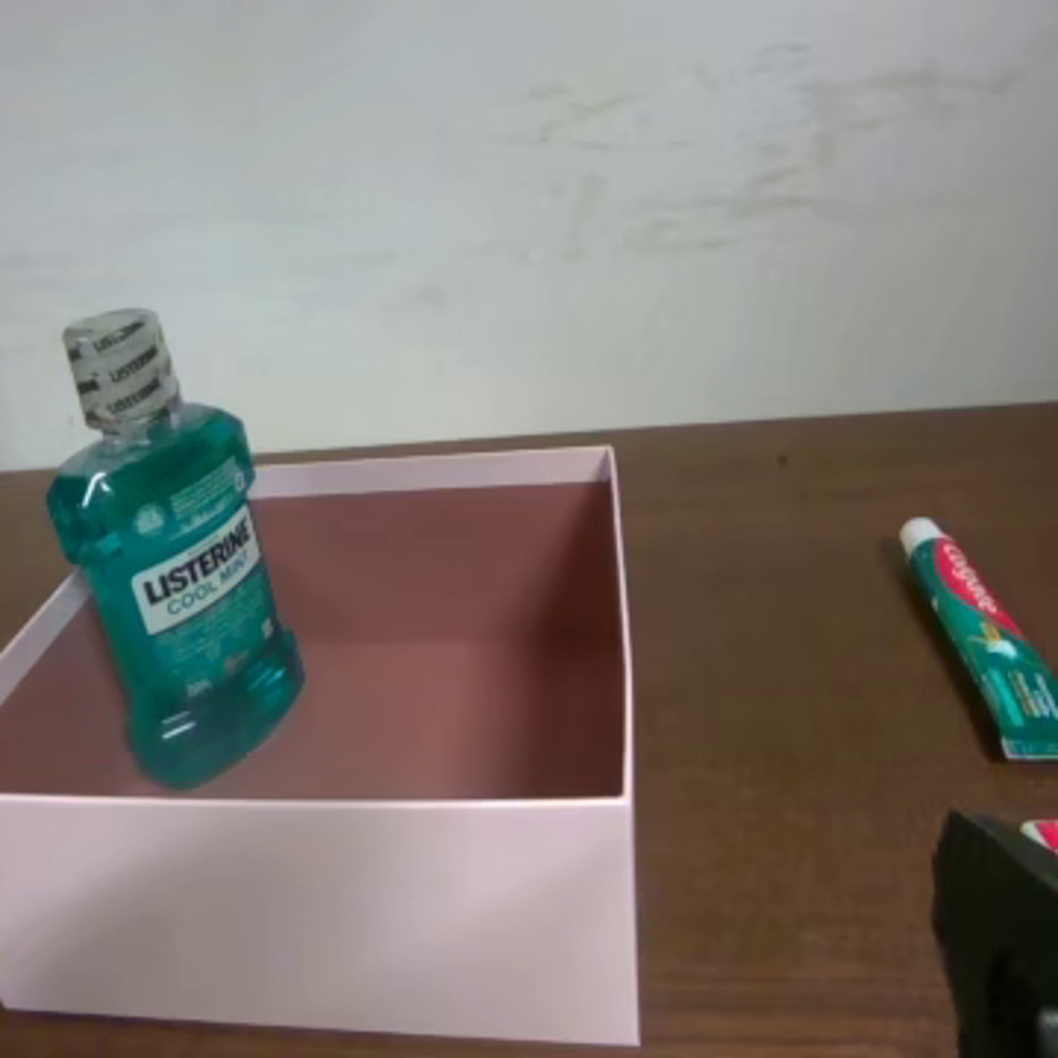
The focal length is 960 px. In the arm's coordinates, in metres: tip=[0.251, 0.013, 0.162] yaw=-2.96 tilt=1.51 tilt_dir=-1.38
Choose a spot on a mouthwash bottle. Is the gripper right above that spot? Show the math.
Mouthwash bottle: pixel (151, 512)
Spot straight below the gripper: below the picture
Offset right in the picture ≈ -0.101 m
Offset up in the picture ≈ 0.216 m
Picture right, in the arm's axes = (cos(yaw), sin(yaw)) = (cos(-2.96), sin(-2.96)) = (-0.984, -0.181)
Picture up, in the arm's axes = (-sin(yaw), cos(yaw)) = (0.181, -0.984)
Move = offset right × picture right + offset up × picture up = -0.101 × (-0.984, -0.181) + 0.216 × (0.181, -0.984) = (0.138, -0.194) m
Goal = tip + move = (0.251, 0.013) + (0.138, -0.194) = (0.389, -0.181) m
Length of the move = √(0.138² + (-0.194)²) = 0.238 m
Lined up (within 0.02 m)? 0.238 ≥ 0.02, so no
